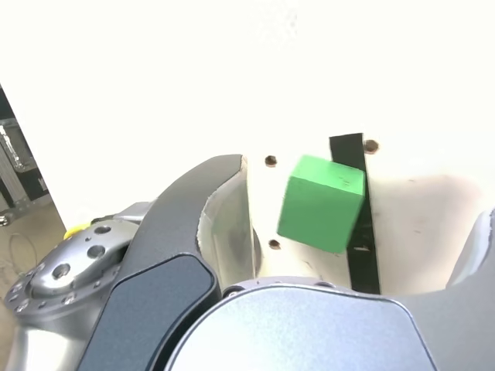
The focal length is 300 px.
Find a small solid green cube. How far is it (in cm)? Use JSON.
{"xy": [323, 197], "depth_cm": 16.2}
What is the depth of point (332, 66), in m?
0.174
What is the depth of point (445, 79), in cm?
15.8
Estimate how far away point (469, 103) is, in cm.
15.8
